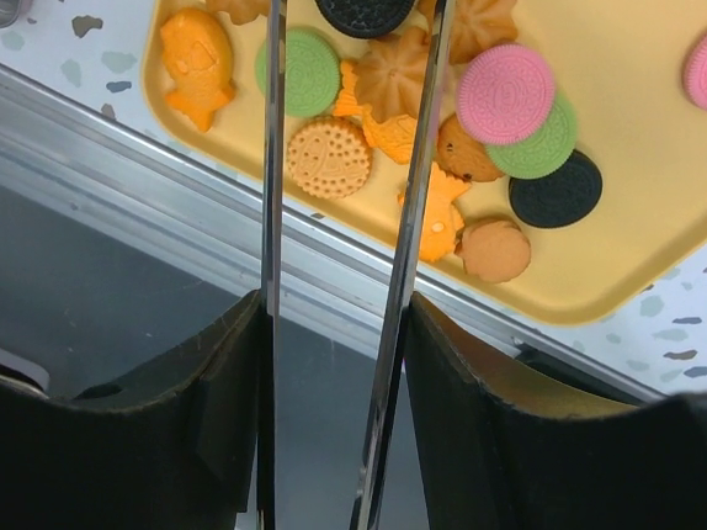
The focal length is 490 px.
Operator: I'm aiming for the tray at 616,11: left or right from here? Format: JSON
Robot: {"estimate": "right"}
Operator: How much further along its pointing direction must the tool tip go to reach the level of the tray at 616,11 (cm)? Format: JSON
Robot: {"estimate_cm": 13.0}
